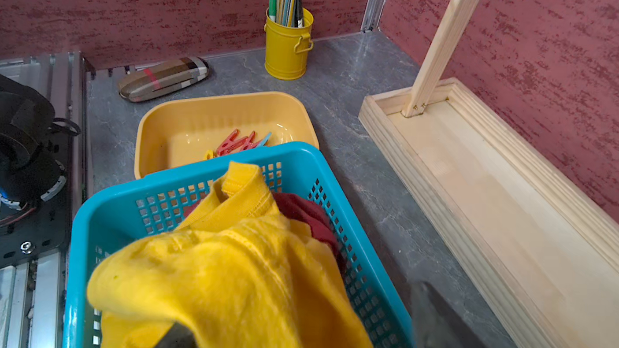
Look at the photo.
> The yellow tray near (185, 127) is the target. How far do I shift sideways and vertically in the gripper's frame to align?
0.214 m to the left; 0.120 m down.
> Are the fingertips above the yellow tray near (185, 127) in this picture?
No.
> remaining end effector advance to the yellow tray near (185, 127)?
0.375 m.
